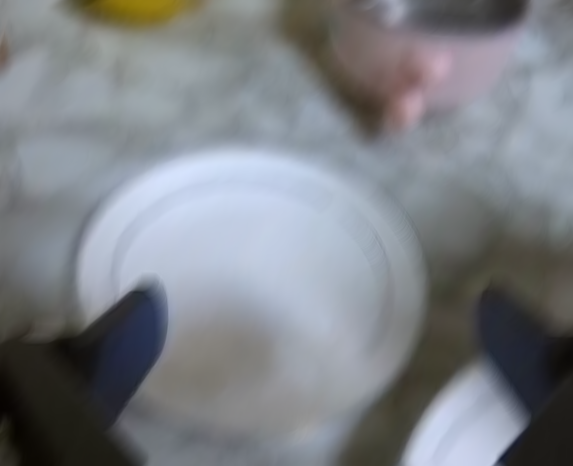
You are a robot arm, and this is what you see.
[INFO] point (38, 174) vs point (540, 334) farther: point (38, 174)
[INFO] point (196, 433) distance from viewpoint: 25.6 cm
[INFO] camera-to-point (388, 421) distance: 26.6 cm
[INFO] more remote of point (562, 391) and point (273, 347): point (273, 347)
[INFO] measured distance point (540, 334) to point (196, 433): 17.7 cm
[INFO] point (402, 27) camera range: 32.8 cm
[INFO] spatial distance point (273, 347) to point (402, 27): 17.4 cm
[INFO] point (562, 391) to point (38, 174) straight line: 31.1 cm
